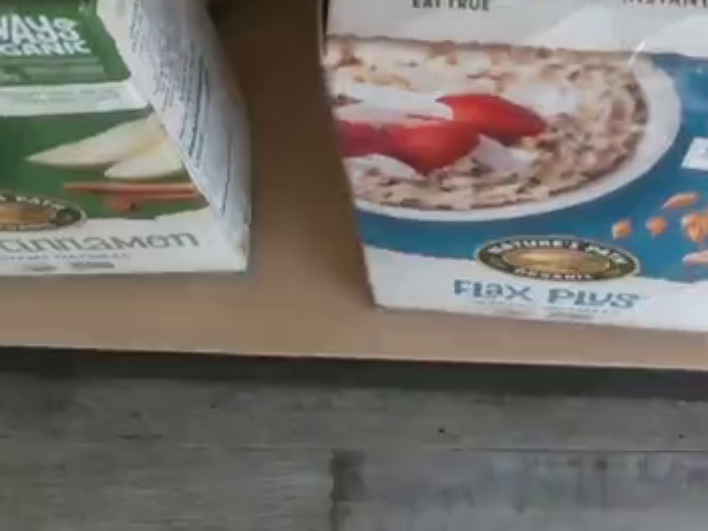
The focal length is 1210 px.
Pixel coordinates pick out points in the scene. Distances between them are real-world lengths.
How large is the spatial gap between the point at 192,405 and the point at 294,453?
0.050 metres

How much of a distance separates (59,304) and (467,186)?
0.668 ft

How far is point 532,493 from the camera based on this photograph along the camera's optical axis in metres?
0.506

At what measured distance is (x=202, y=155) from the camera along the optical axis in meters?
0.372

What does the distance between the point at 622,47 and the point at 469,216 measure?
97 millimetres

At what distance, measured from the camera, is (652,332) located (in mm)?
441

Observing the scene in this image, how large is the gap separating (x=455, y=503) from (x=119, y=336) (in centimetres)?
15.8

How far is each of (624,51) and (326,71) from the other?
64mm

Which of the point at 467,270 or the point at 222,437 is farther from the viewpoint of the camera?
the point at 222,437

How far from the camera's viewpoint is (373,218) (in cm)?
35.3

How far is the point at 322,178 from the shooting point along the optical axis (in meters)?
0.469

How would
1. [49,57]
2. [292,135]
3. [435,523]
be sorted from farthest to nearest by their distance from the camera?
[435,523]
[292,135]
[49,57]

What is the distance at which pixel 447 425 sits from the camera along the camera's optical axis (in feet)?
1.696

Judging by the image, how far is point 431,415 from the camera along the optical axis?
51.9cm

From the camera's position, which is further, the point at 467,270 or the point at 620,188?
the point at 467,270

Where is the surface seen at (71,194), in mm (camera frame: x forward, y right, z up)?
(370, -84, 21)

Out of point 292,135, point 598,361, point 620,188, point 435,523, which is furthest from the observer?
point 435,523

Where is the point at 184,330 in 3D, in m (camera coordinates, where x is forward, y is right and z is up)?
(0.460, -0.064, -0.025)

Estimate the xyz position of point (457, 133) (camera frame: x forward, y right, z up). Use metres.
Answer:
(0.296, 0.025, 0.032)

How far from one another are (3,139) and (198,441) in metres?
0.224

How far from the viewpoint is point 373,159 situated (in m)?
0.314

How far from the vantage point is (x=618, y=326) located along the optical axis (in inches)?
17.35
